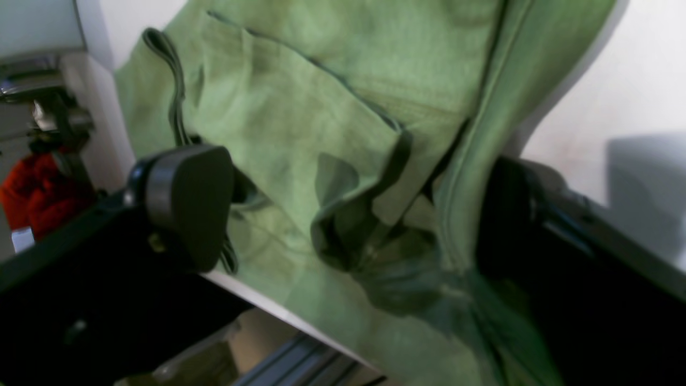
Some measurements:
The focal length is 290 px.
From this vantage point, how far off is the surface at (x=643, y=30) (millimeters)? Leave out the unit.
75
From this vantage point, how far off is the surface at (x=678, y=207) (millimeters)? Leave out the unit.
81
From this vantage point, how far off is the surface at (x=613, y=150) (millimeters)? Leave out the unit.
87
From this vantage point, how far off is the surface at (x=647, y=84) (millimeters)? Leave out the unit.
78
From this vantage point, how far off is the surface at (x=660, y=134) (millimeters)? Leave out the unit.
79
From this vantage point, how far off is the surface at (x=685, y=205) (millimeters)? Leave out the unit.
80
